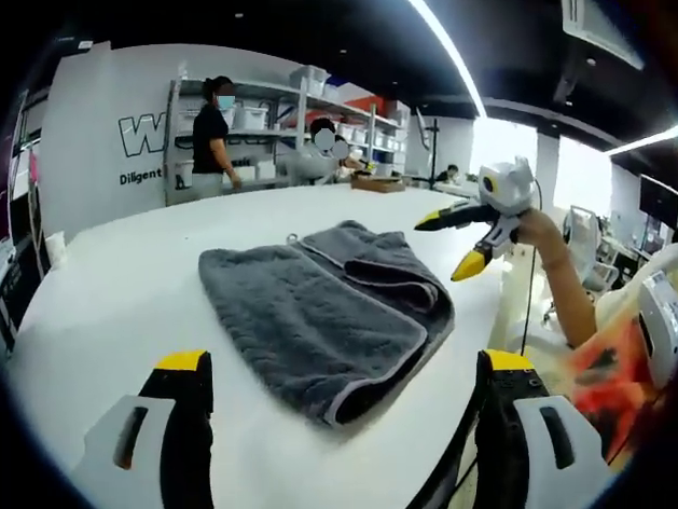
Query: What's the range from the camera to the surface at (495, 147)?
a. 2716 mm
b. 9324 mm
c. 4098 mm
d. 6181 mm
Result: c. 4098 mm
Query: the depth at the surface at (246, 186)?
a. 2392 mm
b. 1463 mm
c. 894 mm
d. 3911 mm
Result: a. 2392 mm
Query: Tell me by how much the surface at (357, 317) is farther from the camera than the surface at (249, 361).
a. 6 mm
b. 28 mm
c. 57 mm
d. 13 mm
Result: c. 57 mm
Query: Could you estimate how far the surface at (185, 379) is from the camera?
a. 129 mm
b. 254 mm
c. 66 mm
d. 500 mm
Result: c. 66 mm
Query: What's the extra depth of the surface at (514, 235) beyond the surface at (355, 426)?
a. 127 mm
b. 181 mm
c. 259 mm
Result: a. 127 mm
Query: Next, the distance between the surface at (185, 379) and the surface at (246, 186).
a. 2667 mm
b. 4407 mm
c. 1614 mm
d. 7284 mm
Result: a. 2667 mm
